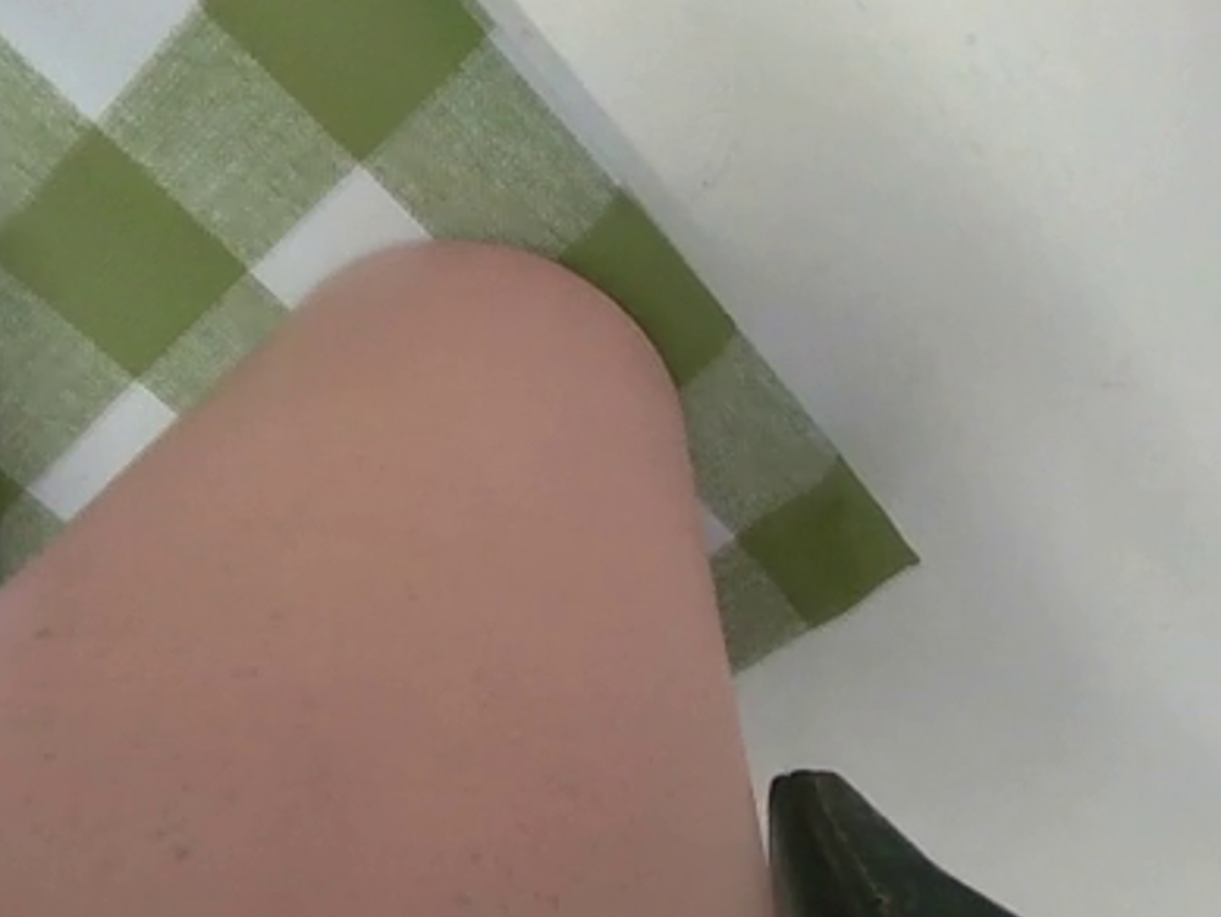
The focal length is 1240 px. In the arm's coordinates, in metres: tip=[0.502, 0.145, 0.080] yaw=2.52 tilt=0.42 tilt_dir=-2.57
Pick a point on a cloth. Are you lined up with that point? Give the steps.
Cloth: at (61, 136)
Where the gripper would land: (605, 587)
Gap right in the picture ~ -0.069 m
Gap up in the picture ~ 0.069 m
Picture right, in the arm's axes = (cos(yaw), sin(yaw)) = (cos(2.52), sin(2.52)) = (-0.813, 0.582)
Picture up, in the arm's axes = (-sin(yaw), cos(yaw)) = (-0.582, -0.813)
Move = gap right * picture right + gap up * picture up = -0.069 * (-0.813, 0.582) + 0.069 * (-0.582, -0.813) = (0.016, -0.096) m
Target = tip + move = (0.502, 0.145) + (0.016, -0.096) = (0.518, 0.049) m
Distance to move = sqrt(0.016**2 + (-0.096)**2) = 0.097 m
Lined up (within 0.02 m)? 0.097 >= 0.02, so no
